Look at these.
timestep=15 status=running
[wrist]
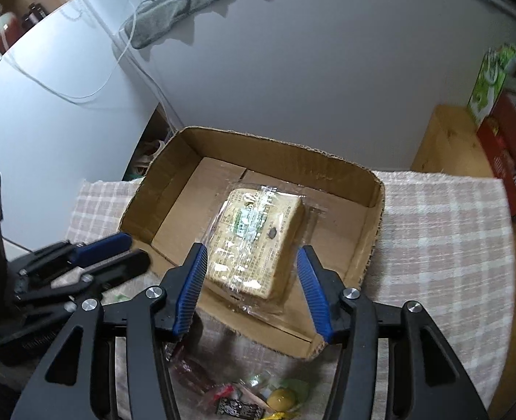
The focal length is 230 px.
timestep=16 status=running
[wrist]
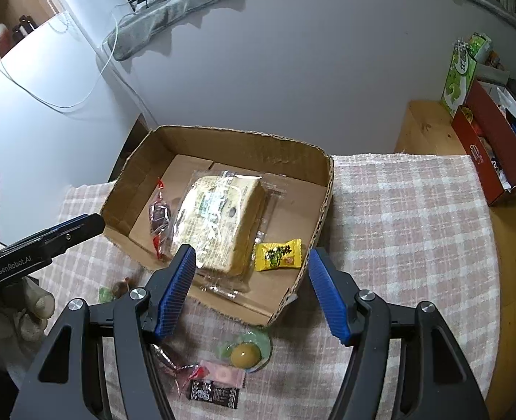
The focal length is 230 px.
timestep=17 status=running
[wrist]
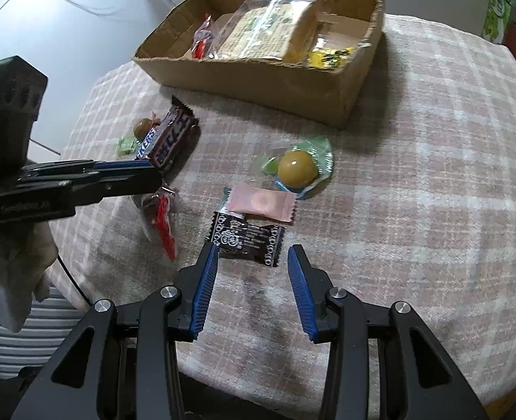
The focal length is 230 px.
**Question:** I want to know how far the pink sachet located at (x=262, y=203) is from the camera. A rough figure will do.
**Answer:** approx. 158 mm

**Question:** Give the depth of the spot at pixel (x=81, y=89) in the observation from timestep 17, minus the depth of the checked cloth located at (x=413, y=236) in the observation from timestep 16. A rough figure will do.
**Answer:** 161 mm

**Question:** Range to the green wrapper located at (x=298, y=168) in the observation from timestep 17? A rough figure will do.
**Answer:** approx. 148 mm

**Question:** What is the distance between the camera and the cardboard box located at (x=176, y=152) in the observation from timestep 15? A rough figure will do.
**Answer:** approx. 285 mm

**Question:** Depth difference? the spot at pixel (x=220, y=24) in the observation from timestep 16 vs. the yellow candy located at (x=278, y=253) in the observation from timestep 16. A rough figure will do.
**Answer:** approx. 207 mm

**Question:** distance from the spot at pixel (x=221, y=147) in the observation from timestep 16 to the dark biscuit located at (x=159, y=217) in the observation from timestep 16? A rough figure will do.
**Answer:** approx. 116 mm

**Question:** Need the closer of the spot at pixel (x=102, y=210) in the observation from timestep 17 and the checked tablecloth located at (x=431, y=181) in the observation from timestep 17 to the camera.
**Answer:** the checked tablecloth located at (x=431, y=181) in the observation from timestep 17

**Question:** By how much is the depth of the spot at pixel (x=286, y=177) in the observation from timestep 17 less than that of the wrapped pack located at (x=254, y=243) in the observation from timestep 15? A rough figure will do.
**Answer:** 61 mm

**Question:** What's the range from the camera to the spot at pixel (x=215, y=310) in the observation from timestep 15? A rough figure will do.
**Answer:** approx. 187 mm

